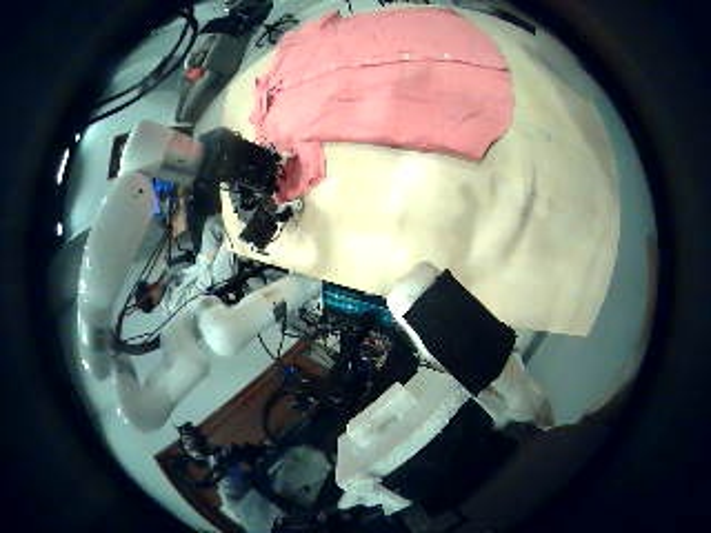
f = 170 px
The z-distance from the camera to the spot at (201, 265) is 107cm.
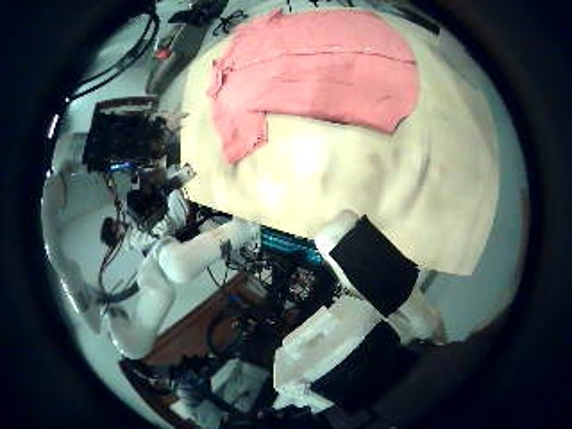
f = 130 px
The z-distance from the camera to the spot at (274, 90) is 26cm.
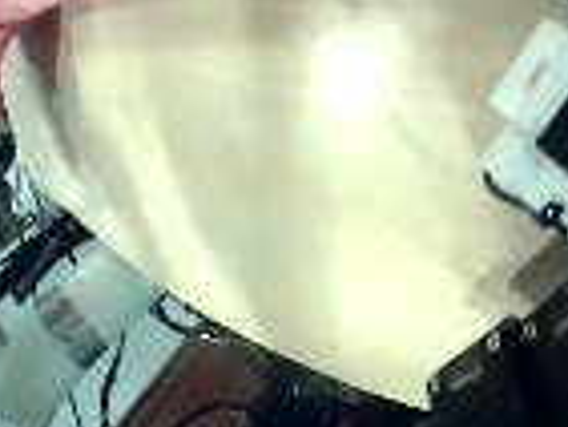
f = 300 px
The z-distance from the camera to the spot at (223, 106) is 11cm.
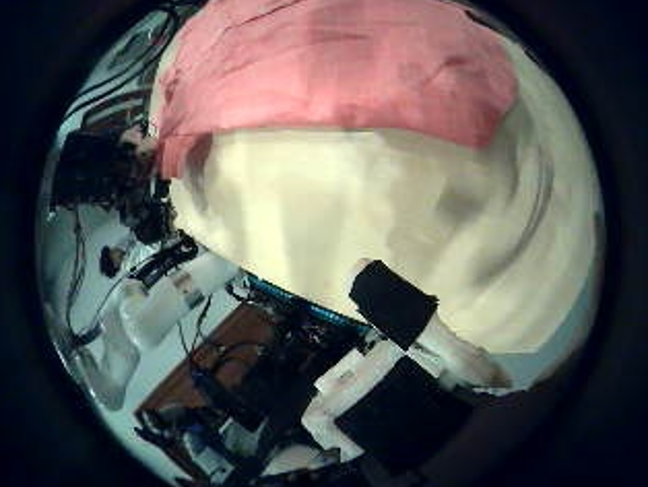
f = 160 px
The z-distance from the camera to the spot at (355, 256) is 17cm.
